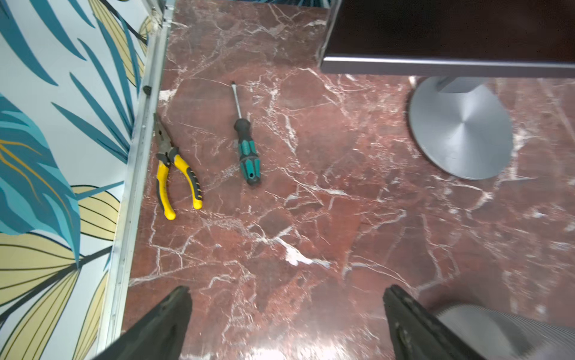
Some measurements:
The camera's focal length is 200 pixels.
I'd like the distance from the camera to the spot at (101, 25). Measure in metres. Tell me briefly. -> The spot at (101, 25) lies at roughly 0.302 m from the camera.
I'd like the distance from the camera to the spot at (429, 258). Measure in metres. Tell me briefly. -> The spot at (429, 258) lies at roughly 0.314 m from the camera.
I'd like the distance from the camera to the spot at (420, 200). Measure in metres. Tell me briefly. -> The spot at (420, 200) lies at roughly 0.336 m from the camera.
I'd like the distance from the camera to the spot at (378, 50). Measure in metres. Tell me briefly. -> The spot at (378, 50) lies at roughly 0.154 m from the camera.
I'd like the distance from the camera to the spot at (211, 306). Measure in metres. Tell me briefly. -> The spot at (211, 306) lies at roughly 0.272 m from the camera.
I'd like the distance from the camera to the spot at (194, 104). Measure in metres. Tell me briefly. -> The spot at (194, 104) lies at roughly 0.342 m from the camera.
